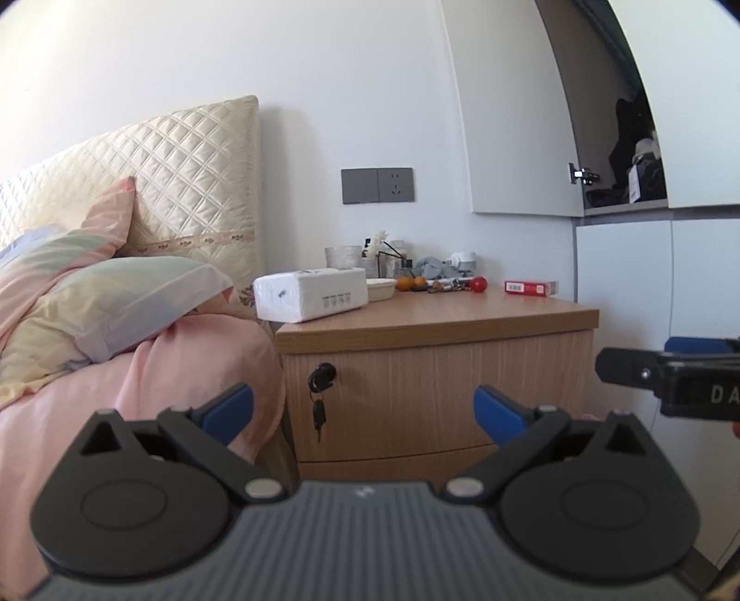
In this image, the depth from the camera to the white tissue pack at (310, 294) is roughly 400 millimeters.
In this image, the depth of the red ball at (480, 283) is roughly 597 millimeters.
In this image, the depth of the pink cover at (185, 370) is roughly 335 millimeters.
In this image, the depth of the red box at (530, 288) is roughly 519 millimeters.
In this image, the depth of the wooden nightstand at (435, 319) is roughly 379 millimeters.
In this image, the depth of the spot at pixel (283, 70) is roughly 710 millimeters.
